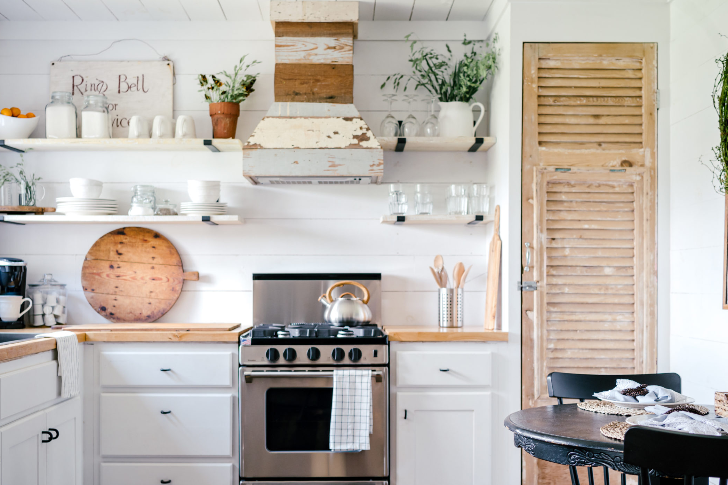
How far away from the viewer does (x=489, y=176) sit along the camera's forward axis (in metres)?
3.20

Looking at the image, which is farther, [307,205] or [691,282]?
[307,205]

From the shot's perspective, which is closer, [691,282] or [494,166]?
[691,282]

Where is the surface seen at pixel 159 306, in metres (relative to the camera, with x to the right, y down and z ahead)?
(-1.05, 0.33, 3.21)

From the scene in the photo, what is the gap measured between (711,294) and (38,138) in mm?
3131

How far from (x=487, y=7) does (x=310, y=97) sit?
999 millimetres

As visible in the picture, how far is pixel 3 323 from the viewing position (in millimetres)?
2889

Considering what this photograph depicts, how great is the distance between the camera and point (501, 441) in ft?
8.79

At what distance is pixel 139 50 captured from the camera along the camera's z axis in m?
3.29

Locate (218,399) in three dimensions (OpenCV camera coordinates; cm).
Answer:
(-61, 66, 264)

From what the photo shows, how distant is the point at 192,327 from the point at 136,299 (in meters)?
0.52

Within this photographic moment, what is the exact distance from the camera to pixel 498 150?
299 centimetres

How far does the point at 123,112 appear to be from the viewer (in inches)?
128

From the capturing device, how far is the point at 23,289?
3.01 meters

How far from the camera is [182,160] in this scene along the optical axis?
3.26m

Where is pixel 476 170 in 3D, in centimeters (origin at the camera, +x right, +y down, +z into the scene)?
(59, -37, 327)

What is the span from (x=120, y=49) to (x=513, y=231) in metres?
2.20

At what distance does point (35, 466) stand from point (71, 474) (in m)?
0.31

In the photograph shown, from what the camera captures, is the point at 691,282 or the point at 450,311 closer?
the point at 691,282

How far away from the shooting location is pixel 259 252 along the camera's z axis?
3254 millimetres

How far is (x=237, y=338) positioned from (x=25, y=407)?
32.1 inches
